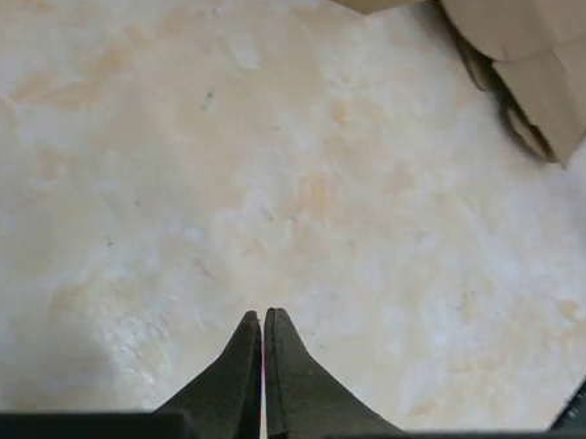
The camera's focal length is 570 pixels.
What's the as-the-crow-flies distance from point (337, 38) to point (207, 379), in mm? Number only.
230
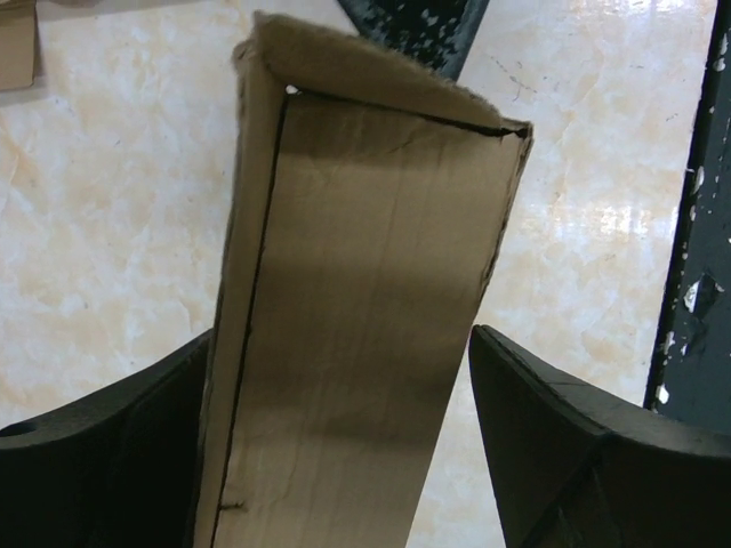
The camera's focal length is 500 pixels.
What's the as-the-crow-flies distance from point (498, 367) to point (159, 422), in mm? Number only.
76
